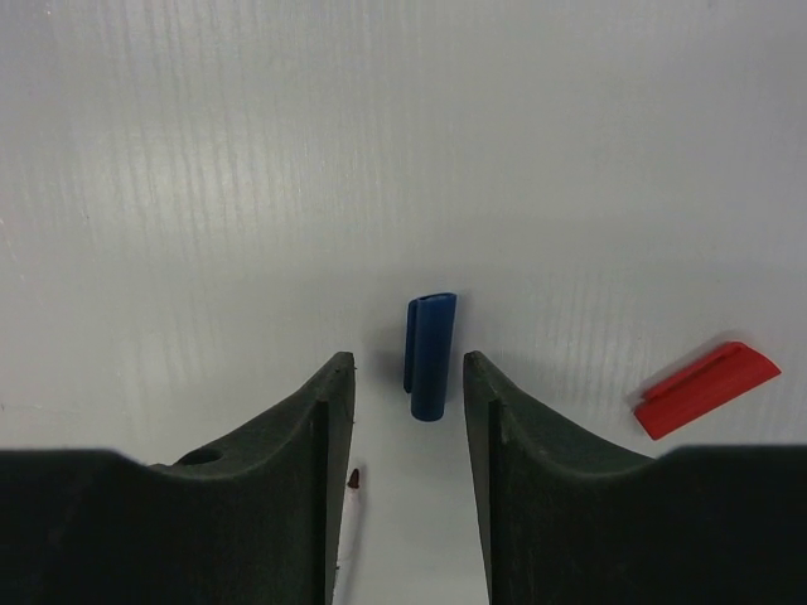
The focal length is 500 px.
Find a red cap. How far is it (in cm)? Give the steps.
Location: (706, 388)
Edges: (637, 418), (759, 353)
Size in pixels = √((759 - 637)² + (418 - 353)²) = 138 px
Real size ≈ 4.0 cm
Distance from the camera = focal length · real size / size in pixels = 500 · 4.0 / 138 = 14.5 cm
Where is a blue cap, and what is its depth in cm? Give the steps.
Location: (429, 356)
Edges: (405, 353), (448, 358)
Size in pixels = √((448 - 405)² + (358 - 353)²) = 43 px
Real size ≈ 1.4 cm
Distance from the camera = focal length · real size / size in pixels = 500 · 1.4 / 43 = 16.3 cm
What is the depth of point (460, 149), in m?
0.143
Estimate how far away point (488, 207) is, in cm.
14.7
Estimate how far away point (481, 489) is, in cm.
11.2
